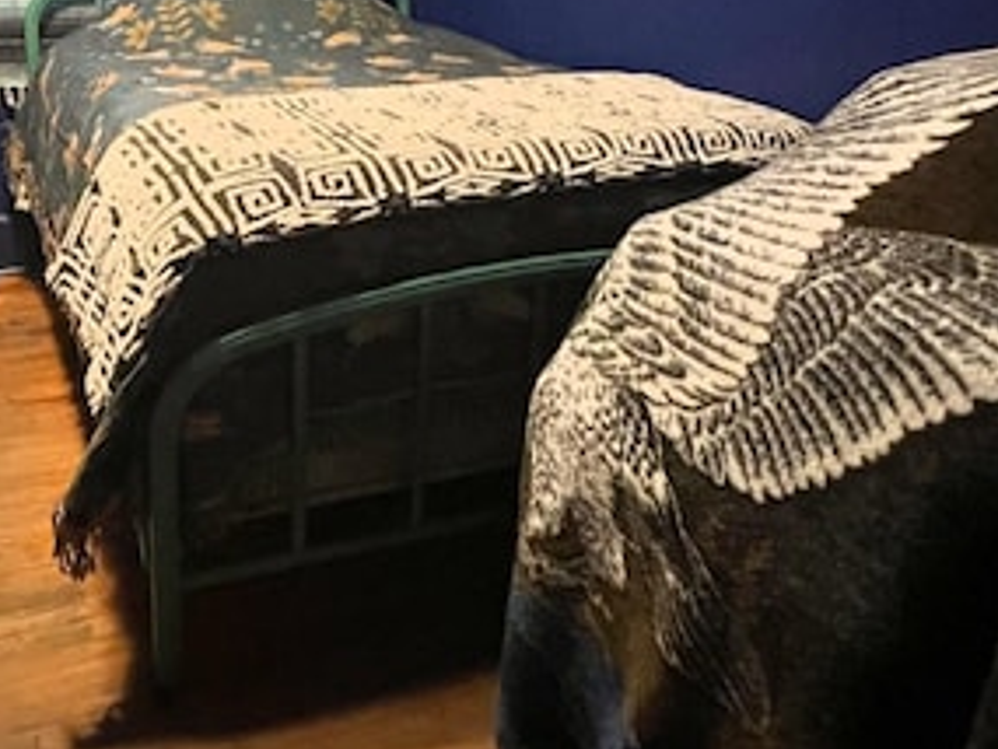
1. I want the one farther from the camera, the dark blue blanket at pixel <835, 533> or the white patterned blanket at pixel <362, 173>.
white patterned blanket
